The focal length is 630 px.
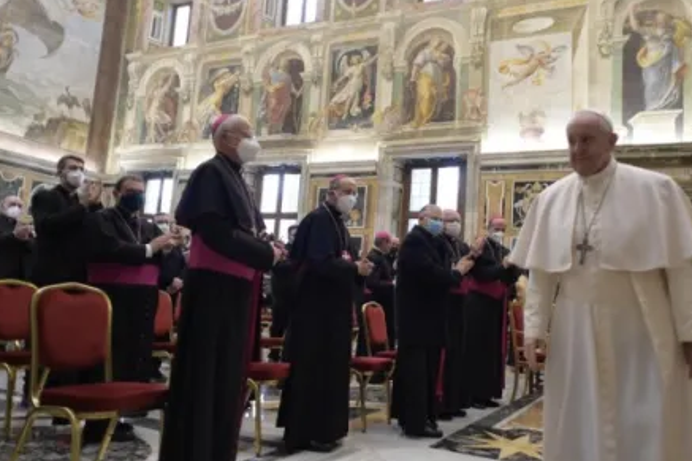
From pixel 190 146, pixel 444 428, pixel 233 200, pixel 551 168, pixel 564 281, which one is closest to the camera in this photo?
pixel 564 281

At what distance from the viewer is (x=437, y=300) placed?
469 centimetres

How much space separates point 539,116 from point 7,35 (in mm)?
11436

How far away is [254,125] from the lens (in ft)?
46.8

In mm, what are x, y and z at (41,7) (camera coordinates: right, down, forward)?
(-6922, -5113, 14794)

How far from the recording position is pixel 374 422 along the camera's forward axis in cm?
524

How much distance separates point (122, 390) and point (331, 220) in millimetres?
1687

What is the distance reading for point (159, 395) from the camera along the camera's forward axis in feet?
9.99

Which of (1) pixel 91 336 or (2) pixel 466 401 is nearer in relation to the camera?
(1) pixel 91 336

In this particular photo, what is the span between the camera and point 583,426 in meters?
2.24

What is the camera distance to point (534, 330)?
7.93ft

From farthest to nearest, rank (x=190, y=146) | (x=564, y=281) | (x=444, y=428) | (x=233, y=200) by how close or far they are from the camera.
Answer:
(x=190, y=146) → (x=444, y=428) → (x=233, y=200) → (x=564, y=281)

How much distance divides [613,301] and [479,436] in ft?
9.16

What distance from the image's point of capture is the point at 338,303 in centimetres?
414

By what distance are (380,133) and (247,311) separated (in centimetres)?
1001

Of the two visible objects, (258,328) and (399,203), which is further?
(399,203)

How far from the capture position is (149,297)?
445 centimetres

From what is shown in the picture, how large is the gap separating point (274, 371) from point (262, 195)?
35.1 ft

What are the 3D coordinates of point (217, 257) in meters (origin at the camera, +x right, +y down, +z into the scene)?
(-0.60, 0.13, 3.04)

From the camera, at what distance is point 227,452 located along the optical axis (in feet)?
10.0

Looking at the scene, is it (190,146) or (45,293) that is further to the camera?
(190,146)

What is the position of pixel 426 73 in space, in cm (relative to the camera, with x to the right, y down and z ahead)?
(164, -317, 1257)

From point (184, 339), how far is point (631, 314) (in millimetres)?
1956
